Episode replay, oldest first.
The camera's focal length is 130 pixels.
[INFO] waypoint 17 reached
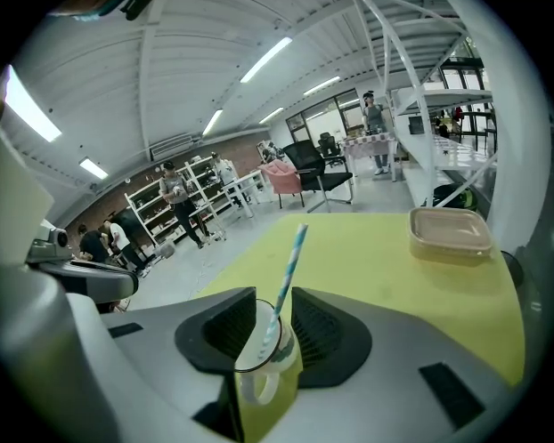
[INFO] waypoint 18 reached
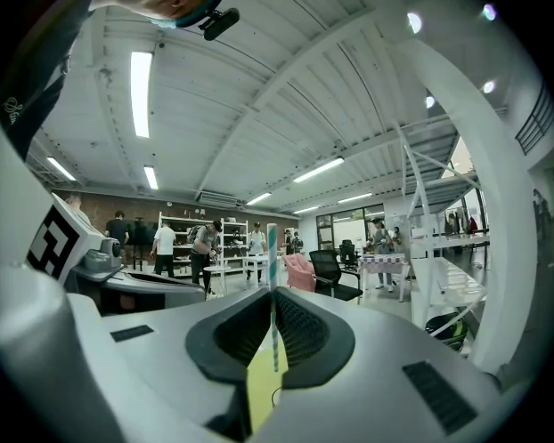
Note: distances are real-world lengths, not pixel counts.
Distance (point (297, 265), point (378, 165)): 3.09 meters
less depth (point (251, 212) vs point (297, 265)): point (297, 265)
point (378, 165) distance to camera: 2.74 meters
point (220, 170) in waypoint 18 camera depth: 3.01 meters
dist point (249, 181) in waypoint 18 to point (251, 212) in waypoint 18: 1.75 meters
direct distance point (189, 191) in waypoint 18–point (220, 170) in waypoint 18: 1.76 meters
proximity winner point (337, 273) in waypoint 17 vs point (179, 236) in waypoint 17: point (337, 273) in waypoint 17
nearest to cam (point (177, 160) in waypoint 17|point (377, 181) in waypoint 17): point (377, 181) in waypoint 17
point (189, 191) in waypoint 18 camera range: 3.89 meters
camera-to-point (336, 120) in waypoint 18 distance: 1.67 meters
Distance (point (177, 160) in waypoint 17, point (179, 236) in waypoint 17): 2.43 meters
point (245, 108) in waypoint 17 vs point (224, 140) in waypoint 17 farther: point (224, 140) in waypoint 17
